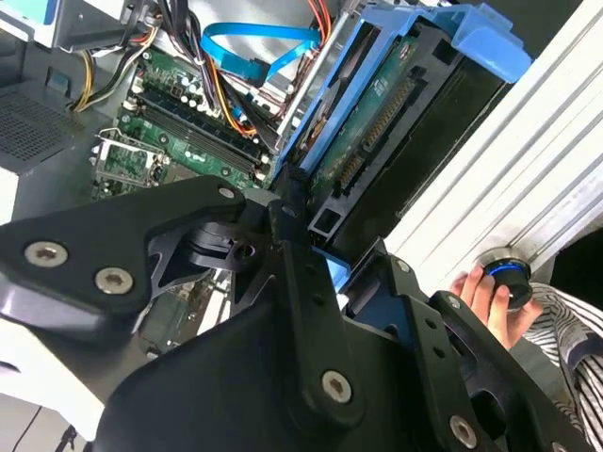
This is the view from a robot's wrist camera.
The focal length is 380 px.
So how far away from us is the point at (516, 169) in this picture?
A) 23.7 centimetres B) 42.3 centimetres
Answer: B) 42.3 centimetres
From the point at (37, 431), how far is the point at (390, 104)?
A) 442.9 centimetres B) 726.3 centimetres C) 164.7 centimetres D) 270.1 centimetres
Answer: C) 164.7 centimetres
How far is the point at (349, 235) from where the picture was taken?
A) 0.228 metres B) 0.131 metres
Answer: B) 0.131 metres
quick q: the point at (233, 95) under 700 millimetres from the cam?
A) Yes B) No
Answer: A) Yes
